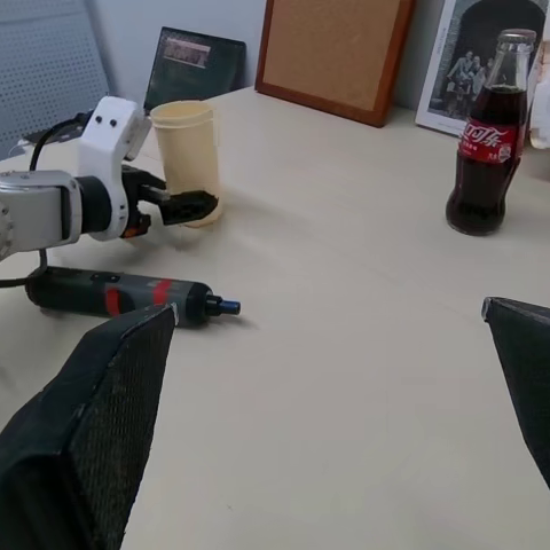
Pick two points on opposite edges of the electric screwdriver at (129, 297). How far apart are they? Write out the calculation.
Real span ≈ 16.0 cm
Edge pixels: (26, 286), (239, 310)
Span in pixels = √((239 − 26)² + (310 − 286)²) = 214 px
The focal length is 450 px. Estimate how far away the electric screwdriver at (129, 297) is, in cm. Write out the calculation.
Depth = focal length × real span ÷ span in pixels = 450 × 16.0 ÷ 214 = 33.6 cm
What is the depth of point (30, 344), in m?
0.323
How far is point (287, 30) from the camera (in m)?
0.714
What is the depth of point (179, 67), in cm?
102.0
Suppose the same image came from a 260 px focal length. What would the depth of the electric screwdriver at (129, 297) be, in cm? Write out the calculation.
Depth = focal length × real span ÷ span in pixels = 260 × 16.0 ÷ 214 = 19.4 cm
